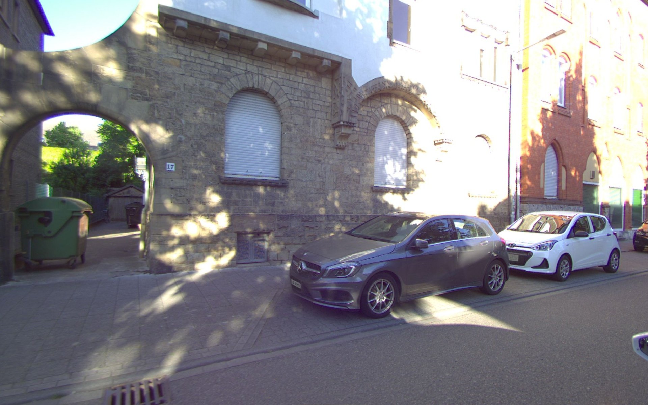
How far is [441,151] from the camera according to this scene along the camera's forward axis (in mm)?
10580

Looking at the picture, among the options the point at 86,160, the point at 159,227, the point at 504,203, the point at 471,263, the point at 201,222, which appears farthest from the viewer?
the point at 86,160

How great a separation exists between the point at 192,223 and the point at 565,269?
818 cm

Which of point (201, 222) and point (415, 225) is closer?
point (415, 225)

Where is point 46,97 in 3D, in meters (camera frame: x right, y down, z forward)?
(-4.87, -1.79, 5.77)

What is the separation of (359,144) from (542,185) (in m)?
9.37

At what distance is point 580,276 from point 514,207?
5.68 m

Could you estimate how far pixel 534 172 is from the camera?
13.2 m

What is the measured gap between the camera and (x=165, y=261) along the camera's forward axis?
6.72 meters

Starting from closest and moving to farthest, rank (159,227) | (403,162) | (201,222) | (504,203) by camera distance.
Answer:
(159,227) < (201,222) < (403,162) < (504,203)

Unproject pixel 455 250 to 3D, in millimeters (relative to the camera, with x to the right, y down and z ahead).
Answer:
(2116, 727, 5473)

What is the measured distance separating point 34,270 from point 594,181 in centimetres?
2167

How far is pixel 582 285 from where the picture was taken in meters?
6.84

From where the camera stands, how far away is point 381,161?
385 inches

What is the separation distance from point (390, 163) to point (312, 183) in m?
2.79

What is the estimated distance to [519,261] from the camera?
24.7 ft

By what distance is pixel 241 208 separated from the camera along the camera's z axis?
24.7 feet

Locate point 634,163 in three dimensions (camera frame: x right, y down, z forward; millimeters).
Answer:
(17561, -2256, 18928)

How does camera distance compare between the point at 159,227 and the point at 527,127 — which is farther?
the point at 527,127

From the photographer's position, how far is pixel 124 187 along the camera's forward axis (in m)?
27.2

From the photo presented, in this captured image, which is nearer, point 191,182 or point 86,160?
point 191,182

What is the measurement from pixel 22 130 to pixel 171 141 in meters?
2.50

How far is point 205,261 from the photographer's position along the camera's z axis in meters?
7.04
